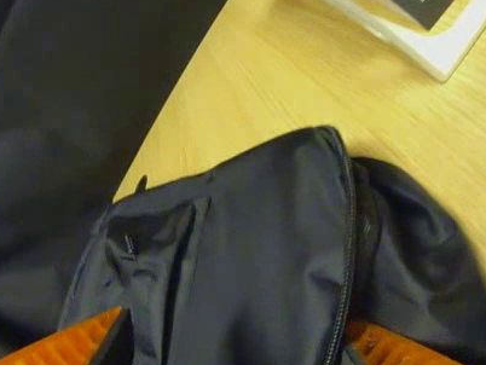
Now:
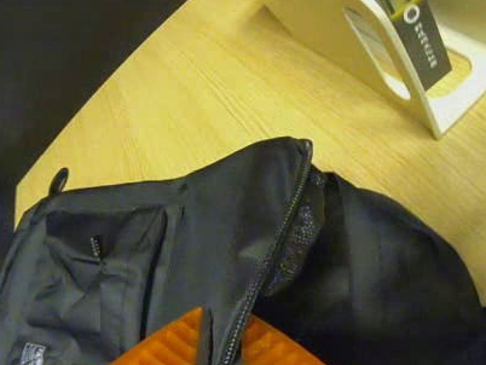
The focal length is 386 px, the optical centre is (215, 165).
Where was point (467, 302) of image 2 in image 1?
[463, 285]
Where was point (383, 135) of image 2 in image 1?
[388, 90]
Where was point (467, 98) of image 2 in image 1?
[471, 27]
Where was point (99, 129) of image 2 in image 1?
[168, 134]
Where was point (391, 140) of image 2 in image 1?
[395, 94]
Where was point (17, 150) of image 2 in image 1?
[105, 165]
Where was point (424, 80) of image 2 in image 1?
[421, 17]
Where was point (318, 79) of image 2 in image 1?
[332, 45]
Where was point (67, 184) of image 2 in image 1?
[147, 189]
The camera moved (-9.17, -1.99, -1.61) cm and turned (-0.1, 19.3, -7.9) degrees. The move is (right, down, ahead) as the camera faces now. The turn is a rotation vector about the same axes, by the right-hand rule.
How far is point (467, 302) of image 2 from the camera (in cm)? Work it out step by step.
In image 1: (463, 285)
Lens distortion: too large to triangulate
Estimated depth ≈ 16.4 cm
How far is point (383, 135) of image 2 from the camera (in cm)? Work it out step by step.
In image 1: (388, 90)
Lens distortion: too large to triangulate
Estimated depth ≈ 28.7 cm
